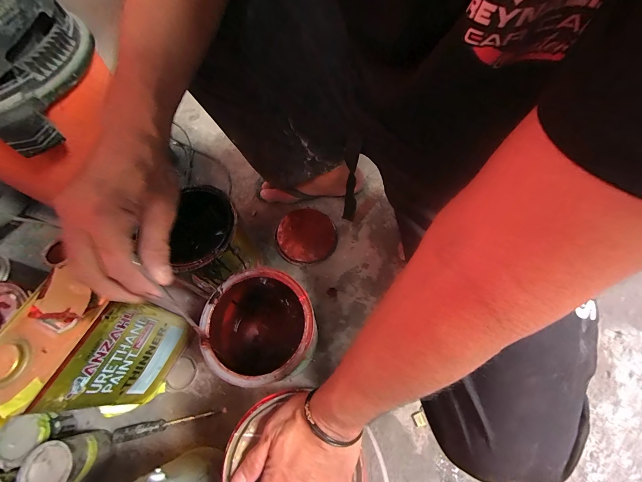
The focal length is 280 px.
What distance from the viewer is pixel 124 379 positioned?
426mm

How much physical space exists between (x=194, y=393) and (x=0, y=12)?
625 millimetres

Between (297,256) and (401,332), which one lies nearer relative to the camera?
(401,332)

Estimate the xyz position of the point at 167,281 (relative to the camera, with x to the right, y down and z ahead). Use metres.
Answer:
(-0.145, 0.038, 0.266)

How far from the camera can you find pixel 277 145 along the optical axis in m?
0.56

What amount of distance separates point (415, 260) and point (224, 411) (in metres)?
0.51

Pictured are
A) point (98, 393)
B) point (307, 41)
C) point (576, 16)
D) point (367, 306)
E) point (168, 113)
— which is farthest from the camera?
point (367, 306)

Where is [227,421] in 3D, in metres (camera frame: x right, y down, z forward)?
(-0.171, 0.331, 0.515)

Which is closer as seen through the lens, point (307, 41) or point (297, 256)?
point (307, 41)

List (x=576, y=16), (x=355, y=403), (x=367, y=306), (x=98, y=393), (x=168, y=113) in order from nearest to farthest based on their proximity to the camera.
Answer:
1. (x=576, y=16)
2. (x=355, y=403)
3. (x=168, y=113)
4. (x=98, y=393)
5. (x=367, y=306)

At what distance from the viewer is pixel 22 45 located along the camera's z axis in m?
0.39

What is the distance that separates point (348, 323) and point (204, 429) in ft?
1.07

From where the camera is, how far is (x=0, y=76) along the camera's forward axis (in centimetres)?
37.7

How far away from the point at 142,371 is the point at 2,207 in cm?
54.0

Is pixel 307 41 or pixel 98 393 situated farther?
pixel 98 393

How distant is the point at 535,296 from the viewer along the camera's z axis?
0.12 meters

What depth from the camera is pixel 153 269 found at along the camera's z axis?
255mm

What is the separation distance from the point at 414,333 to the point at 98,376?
1.421 ft

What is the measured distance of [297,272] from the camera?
2.120ft

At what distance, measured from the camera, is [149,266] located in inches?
9.90

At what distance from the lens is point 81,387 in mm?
360

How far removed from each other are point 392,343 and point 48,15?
62.6 centimetres

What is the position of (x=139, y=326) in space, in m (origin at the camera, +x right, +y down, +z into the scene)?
(-0.272, 0.128, 0.423)
